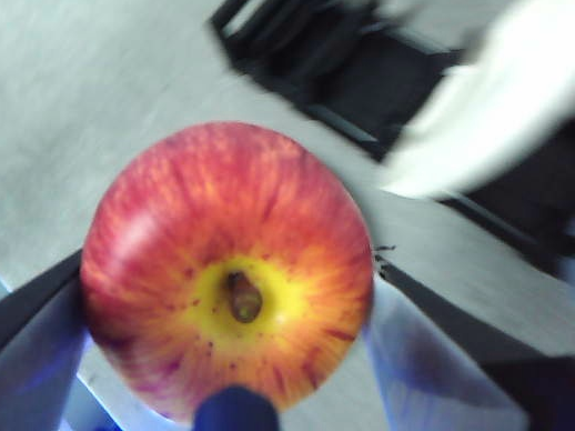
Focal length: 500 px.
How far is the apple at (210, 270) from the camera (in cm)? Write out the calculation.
True span ≈ 6.5 cm
Endpoints: (82, 287), (370, 250)
Span in the image = √((370 − 82)² + (287 − 250)²) = 290 px
Depth = focal length × true span ÷ span in the image = 500 × 6.5 ÷ 290 = 11.2 cm
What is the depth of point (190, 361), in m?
0.107
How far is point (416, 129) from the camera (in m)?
0.337
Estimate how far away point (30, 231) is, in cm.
49.2
